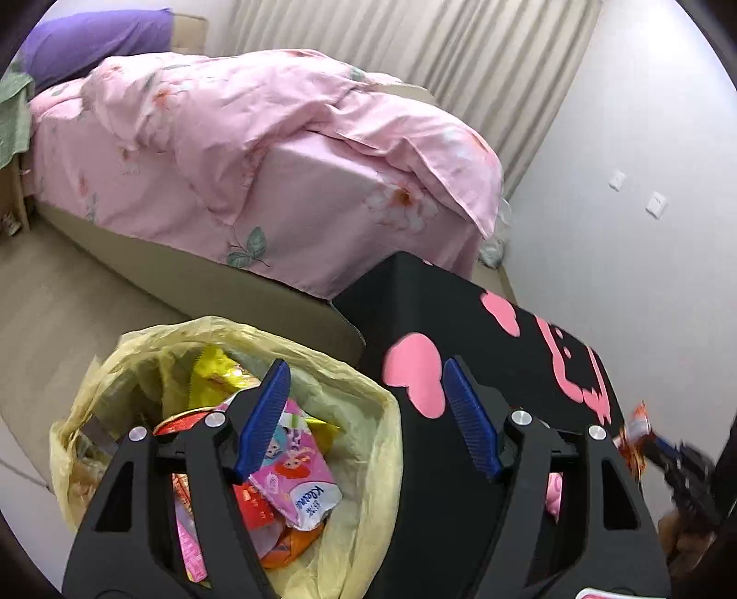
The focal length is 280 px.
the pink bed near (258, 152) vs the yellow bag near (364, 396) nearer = the yellow bag
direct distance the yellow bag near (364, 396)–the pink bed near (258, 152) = 37.8 cm
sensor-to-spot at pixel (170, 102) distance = 26.3 cm
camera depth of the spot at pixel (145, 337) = 15.3 cm
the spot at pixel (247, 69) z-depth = 33.3 cm
